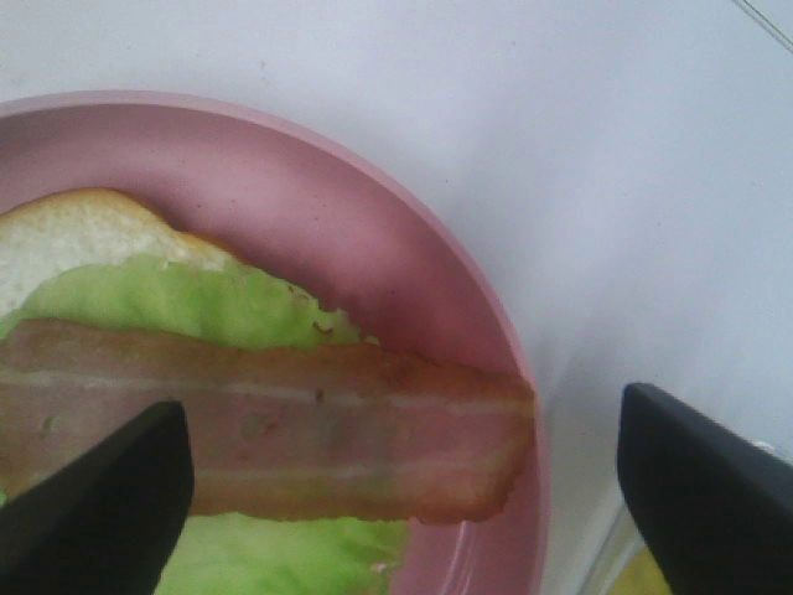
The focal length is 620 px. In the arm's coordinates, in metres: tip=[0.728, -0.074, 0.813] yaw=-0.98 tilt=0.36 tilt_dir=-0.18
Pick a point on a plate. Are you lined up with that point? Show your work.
Plate: pixel (236, 174)
Going straight down, the gripper lands at: (353, 380)
Error right in the picture: about -0.028 m
Error up in the picture: about 0.052 m
Picture right, in the arm's axes = (cos(yaw), sin(yaw)) = (cos(-0.98), sin(-0.98)) = (0.557, -0.830)
Picture up, in the arm's axes = (-sin(yaw), cos(yaw)) = (0.830, 0.557)
Move = error right * picture right + error up * picture up = -0.028 * (0.557, -0.830) + 0.052 * (0.830, 0.557) = (0.028, 0.052) m
Goal = tip + move = (0.728, -0.074) + (0.028, 0.052) = (0.756, -0.022) m
Length of the move = sqrt(0.028^2 + 0.052^2) = 0.059 m
Lined up (within 0.02 m)? 0.059 >= 0.02, so no
